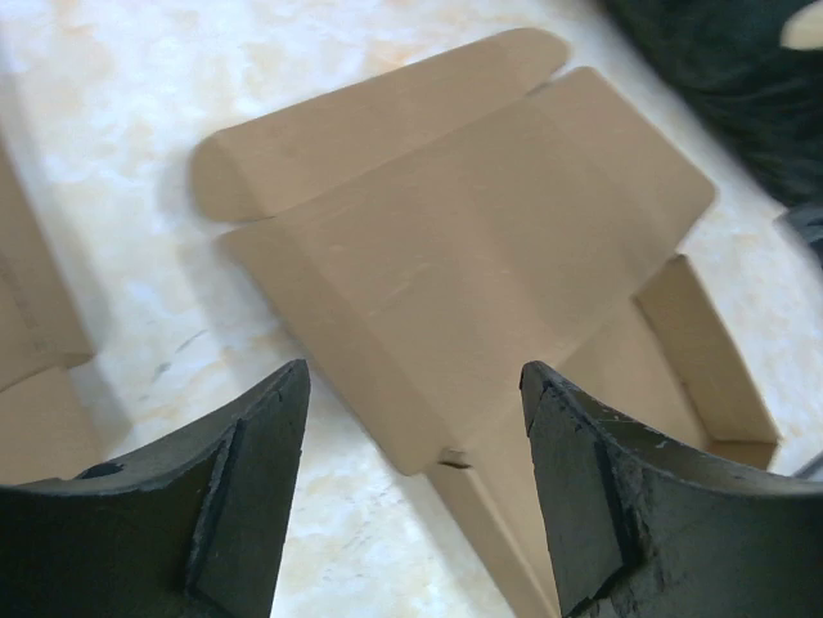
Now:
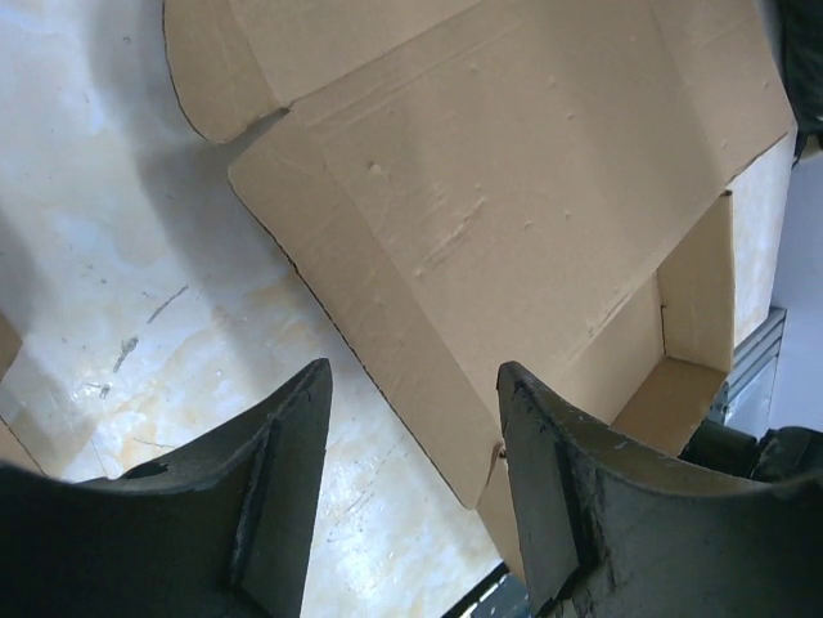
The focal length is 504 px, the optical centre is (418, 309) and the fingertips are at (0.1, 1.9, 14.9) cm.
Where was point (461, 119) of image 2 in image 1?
[403, 215]
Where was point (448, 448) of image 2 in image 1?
[402, 448]
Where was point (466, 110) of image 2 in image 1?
[407, 210]
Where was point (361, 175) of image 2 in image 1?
[325, 251]
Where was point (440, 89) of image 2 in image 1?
[386, 200]
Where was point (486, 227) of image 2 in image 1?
[429, 283]
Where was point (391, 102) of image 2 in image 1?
[348, 209]
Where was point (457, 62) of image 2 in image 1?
[400, 183]
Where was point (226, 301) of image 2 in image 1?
[233, 343]
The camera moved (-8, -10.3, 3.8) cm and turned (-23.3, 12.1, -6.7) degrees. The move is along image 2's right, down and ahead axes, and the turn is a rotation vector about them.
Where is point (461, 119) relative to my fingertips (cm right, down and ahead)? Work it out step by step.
Match in image 1: (403, 215)
Lens distortion: small
With the camera's turn undone = (403, 215) rotated by (23.3, -12.1, 6.7) degrees = (307, -45)
Parallax in y = -45 − 119 = -164 px
Pixels from centre = -45 − 309 = -354 px
Depth = (focal length × move down − pixels from centre × move ahead) / parallax = (504 × (-10.3) − (-354) × 3.8) / (-164) = (-5191.2 − (-1345.2)) / (-164) = -3846 / (-164) = 23.5 cm
Right of the camera = (x − centre x) × depth / focal length = (461 − 418) × 23.5 / 504 = 2.0 cm
Down from the camera = (y − centre y) × depth / focal length = (119 − 309) × 23.5 / 504 = -8.9 cm
Offset = (right, down, depth) − fingertips = (2.0, -8.9, 23.5) − (0.1, 1.9, 14.9) = (1.9, -10.8, 8.6) cm
Between the fingers? no
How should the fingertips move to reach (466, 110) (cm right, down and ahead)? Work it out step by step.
Match in image 1: (407, 210)
Lens distortion: small
With the camera's turn undone = (407, 210) rotated by (23.3, -12.1, 6.7) degrees = (313, -51)
Parallax in y = -51 − 110 = -161 px
Pixels from centre = -51 − 309 = -360 px
Depth = (focal length × move down − pixels from centre × move ahead) / parallax = (504 × (-10.3) − (-360) × 3.8) / (-161) = (-5191.2 − (-1368)) / (-161) = -3823.2 / (-161) = 23.7 cm
Right of the camera = (x − centre x) × depth / focal length = (466 − 418) × 23.7 / 504 = 2.3 cm
Down from the camera = (y − centre y) × depth / focal length = (110 − 309) × 23.7 / 504 = -9.4 cm
Offset = (right, down, depth) − fingertips = (2.3, -9.4, 23.7) − (0.1, 1.9, 14.9) = (2.2, -11.3, 8.8) cm
Between the fingers? no
